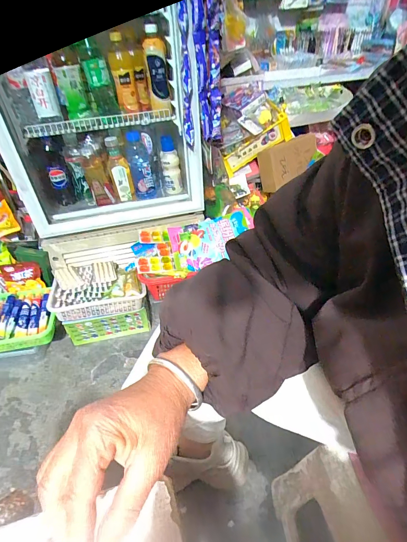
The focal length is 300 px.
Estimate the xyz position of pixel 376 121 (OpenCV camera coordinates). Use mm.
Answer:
(77, -66, 134)

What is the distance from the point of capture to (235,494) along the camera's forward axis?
0.642 meters

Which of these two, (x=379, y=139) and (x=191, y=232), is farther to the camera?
(x=191, y=232)

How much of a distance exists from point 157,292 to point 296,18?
1347 mm

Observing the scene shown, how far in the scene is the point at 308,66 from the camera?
4.215 ft

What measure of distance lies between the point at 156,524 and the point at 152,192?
877mm

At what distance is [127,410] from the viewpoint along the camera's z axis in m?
0.213

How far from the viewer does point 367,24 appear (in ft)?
4.774

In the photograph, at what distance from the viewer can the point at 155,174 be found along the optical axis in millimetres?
986

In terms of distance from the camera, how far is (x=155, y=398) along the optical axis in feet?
0.756

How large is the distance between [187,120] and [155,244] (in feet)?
1.165

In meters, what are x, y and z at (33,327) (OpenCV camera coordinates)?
(-0.474, 0.157, 0.846)

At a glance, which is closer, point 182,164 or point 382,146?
point 382,146

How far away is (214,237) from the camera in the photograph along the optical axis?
2.986ft

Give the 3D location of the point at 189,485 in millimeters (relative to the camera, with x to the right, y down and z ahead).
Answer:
(-29, 458, 646)

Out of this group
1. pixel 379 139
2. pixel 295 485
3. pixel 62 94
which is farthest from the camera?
pixel 62 94

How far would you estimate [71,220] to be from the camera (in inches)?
35.59

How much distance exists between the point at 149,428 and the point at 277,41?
174.0 cm

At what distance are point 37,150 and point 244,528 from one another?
3.396 feet

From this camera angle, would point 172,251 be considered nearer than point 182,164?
Yes

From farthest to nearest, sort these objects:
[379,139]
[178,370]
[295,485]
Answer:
[295,485]
[178,370]
[379,139]

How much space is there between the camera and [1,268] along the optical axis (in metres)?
0.903

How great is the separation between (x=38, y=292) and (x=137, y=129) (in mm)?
570
